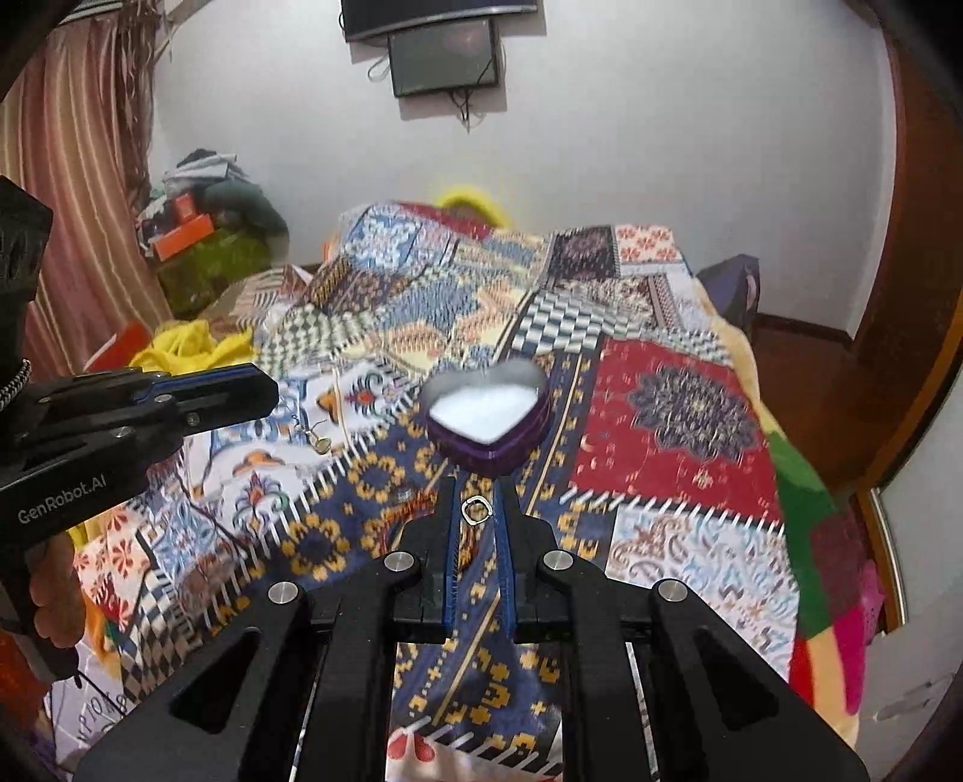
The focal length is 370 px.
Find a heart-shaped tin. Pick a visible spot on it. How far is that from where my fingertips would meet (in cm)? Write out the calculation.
Where the fingertips would meet: pixel (473, 500), depth ~ 12.9 cm
Heart-shaped tin: pixel (489, 416), depth ~ 27.1 cm
Forward = object depth - fingertip depth = 27.1 - 12.9 = 14.2 cm
Right of the fingertips ~ 1.3 cm
Down from the fingertips ~ -2.3 cm
Total distance = sqrt(forward**2 + right**2 + down**2) = sqrt(14.2**2 + 1.3**2 + (-2.3)**2) = 14.4 cm
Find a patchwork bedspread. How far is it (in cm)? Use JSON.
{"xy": [663, 468], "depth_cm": 22.1}
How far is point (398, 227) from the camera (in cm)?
67.0
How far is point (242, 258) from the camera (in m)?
1.424
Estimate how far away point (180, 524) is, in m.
0.216
